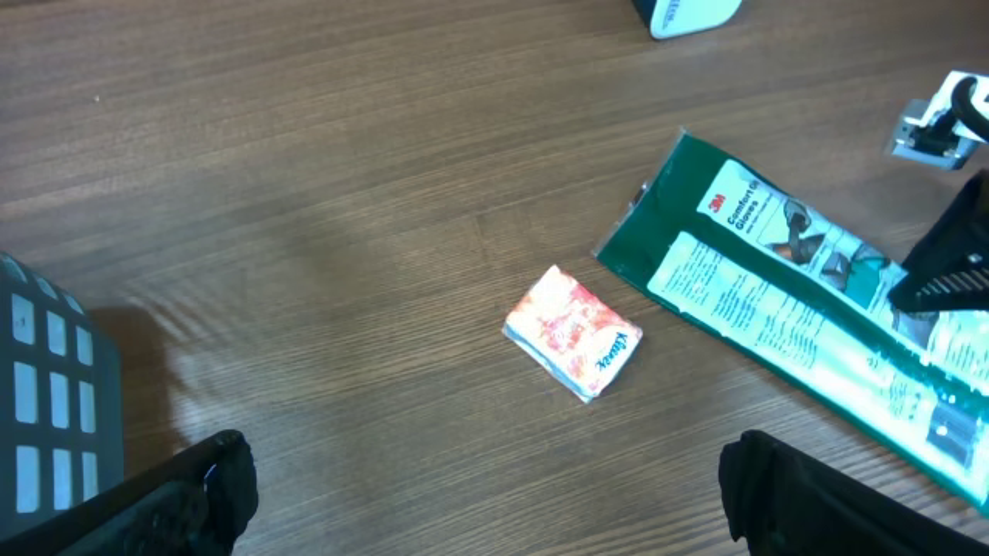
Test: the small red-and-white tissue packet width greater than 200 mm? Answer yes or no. No.
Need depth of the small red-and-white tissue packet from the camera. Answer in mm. About 314 mm.
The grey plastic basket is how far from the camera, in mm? About 253 mm.
